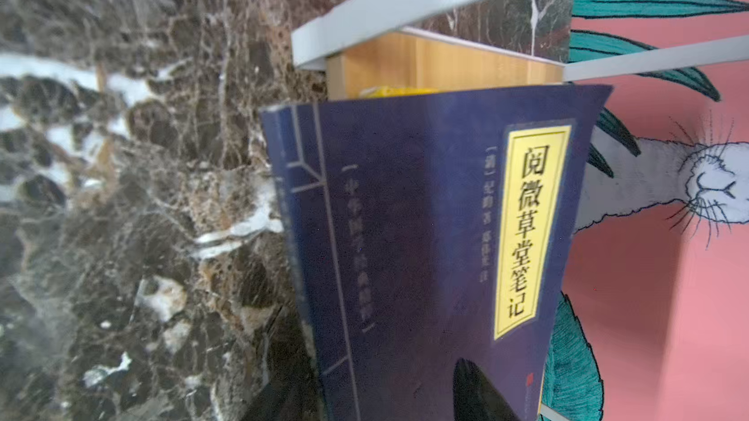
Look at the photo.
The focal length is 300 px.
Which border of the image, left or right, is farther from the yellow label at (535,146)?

left

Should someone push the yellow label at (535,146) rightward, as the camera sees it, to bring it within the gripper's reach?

no

